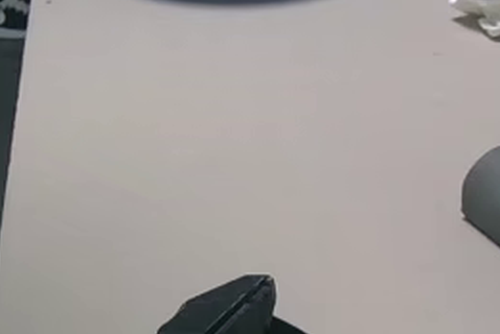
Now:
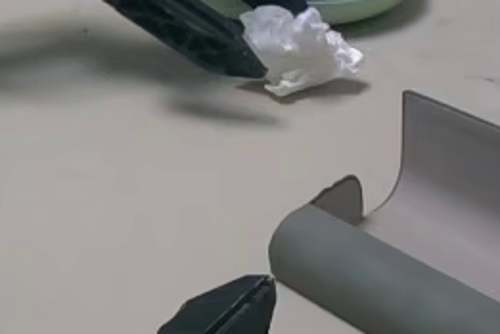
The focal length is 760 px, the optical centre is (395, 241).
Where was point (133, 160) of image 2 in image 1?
[336, 82]
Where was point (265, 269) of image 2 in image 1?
[455, 209]
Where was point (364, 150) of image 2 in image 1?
out of view
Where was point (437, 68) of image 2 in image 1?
out of view
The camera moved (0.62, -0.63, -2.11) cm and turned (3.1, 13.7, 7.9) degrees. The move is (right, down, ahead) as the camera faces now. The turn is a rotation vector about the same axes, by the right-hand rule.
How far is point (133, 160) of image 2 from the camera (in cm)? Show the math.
Match in image 1: (336, 82)
Lens distortion: small
Corrected for the turn = (336, 82) rotated by (-3.1, -13.7, -7.9) degrees = (128, 140)
Disparity in y = 140 - 160 = -20 px
Pixels from centre = 140 - 241 = -101 px
Depth = (focal length * move down - pixels from centre * move ahead) / disparity = (760 * (-0.63) - (-101) * (-2.11)) / (-20) = (-478.8 - 213.11) / (-20) = -691.91 / (-20) = 34.6 cm
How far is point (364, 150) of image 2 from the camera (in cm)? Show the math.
Match in image 1: out of view, so can't triangulate
Depth by eye ≈ 38.2 cm
